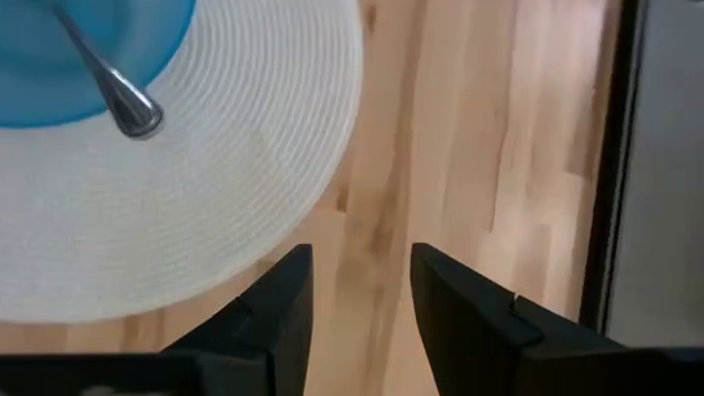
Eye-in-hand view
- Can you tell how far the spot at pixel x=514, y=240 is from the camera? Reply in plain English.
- The spot at pixel x=514, y=240 appears at a camera distance of 40 centimetres.
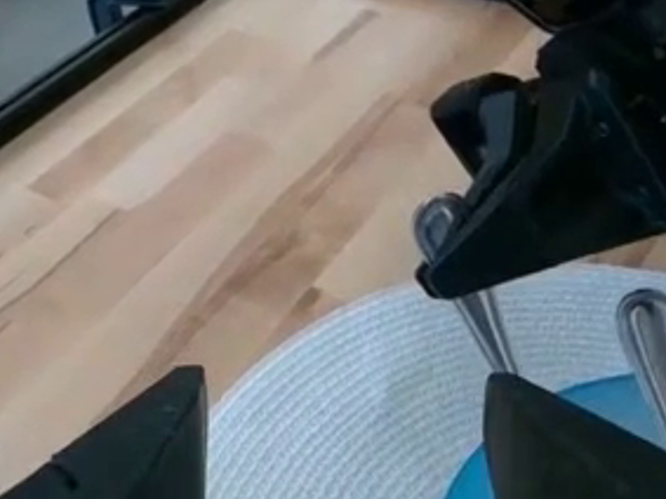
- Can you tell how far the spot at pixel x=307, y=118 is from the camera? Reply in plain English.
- The spot at pixel x=307, y=118 appears at a camera distance of 52 centimetres.
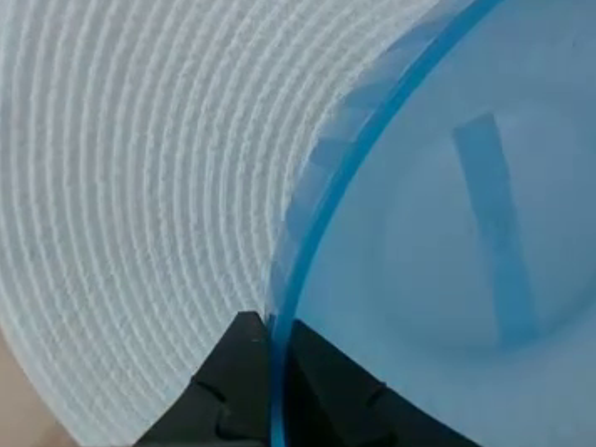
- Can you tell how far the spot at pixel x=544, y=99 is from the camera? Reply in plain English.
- The spot at pixel x=544, y=99 appears at a camera distance of 14 centimetres.
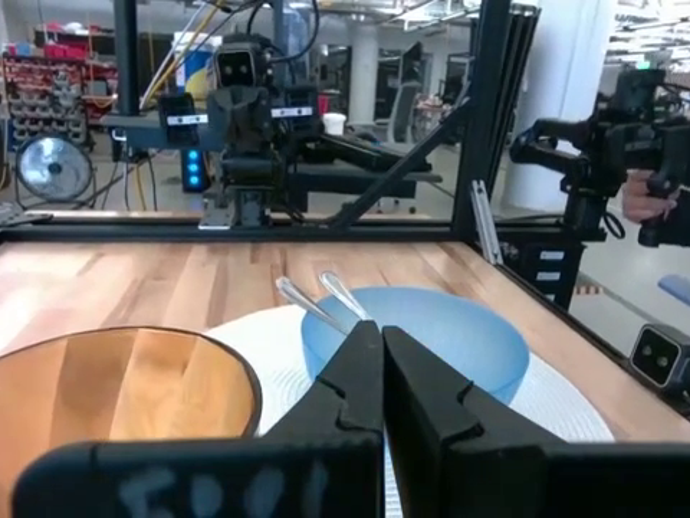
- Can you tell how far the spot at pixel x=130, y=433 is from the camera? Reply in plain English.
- The spot at pixel x=130, y=433 appears at a camera distance of 17 centimetres.
